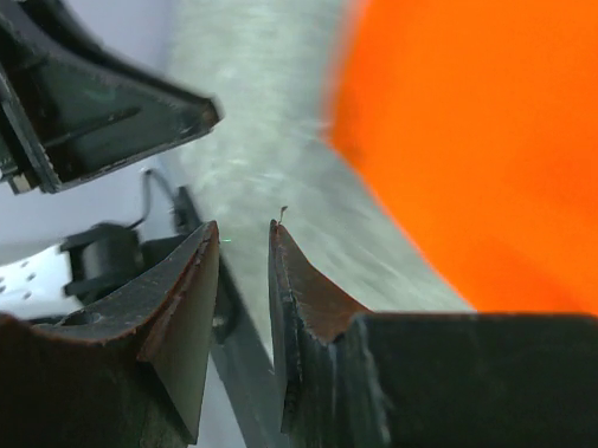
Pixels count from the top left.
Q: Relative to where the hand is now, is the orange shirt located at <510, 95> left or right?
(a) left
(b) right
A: (b)
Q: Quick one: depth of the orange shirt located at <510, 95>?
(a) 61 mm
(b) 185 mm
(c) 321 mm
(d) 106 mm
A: (b)
